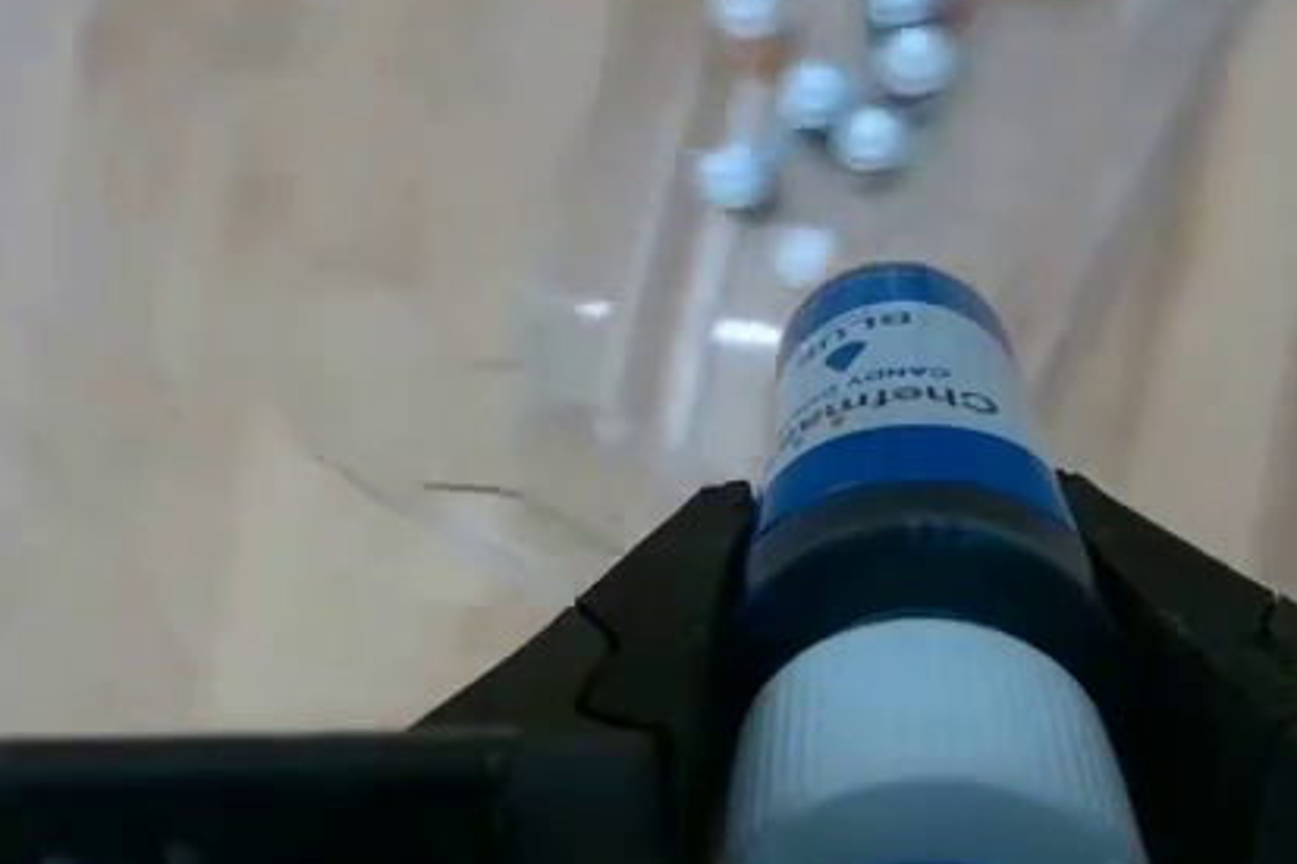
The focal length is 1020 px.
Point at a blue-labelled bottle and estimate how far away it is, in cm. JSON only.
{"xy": [924, 761], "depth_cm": 6.1}
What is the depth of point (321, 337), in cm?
34.3
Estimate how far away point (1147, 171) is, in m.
0.312
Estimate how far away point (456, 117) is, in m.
0.337
